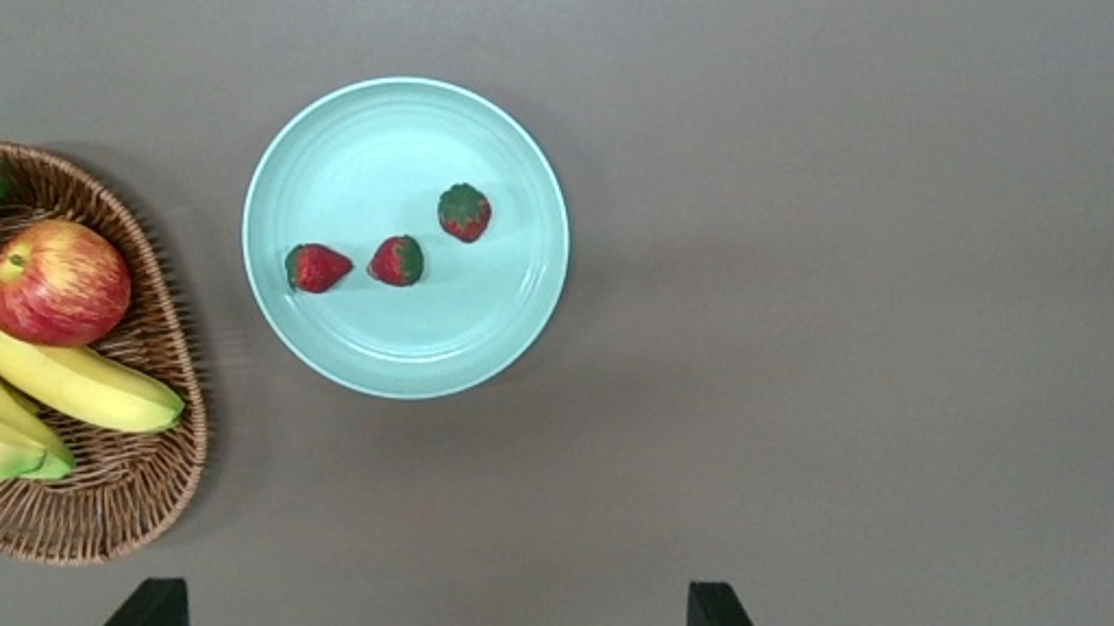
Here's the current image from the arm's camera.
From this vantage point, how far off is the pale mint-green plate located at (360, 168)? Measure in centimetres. Roughly 52.3 centimetres.
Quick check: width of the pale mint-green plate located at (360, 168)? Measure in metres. I'd put it at 0.198 metres.
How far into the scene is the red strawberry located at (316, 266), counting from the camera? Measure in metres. Approximately 0.509 metres.
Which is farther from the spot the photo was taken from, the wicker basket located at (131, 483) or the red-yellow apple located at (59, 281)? Probably the wicker basket.
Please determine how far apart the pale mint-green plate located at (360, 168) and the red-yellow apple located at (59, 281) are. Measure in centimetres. Just about 18.2 centimetres.
